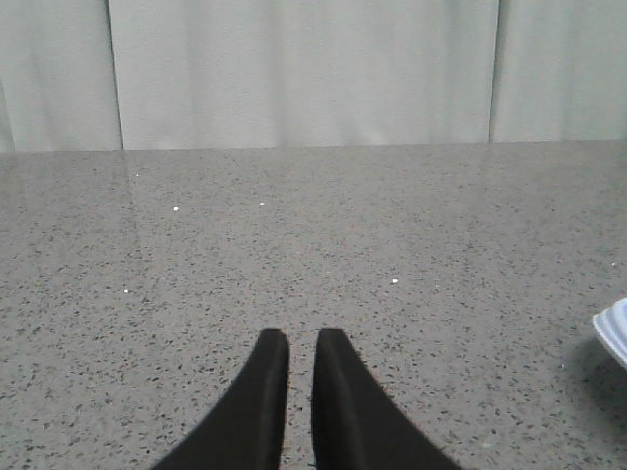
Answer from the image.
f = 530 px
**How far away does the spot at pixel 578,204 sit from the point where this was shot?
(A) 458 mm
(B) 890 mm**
(A) 458 mm

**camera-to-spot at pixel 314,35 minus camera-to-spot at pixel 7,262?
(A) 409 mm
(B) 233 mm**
(B) 233 mm

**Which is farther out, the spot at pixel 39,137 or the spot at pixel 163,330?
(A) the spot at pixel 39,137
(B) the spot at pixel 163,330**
(A) the spot at pixel 39,137

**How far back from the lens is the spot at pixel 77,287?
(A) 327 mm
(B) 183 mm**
(A) 327 mm

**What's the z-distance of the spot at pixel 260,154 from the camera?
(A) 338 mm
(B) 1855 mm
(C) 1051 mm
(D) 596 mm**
(D) 596 mm

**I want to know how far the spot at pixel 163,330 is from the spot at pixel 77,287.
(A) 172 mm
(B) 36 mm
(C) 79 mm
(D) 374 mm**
(C) 79 mm

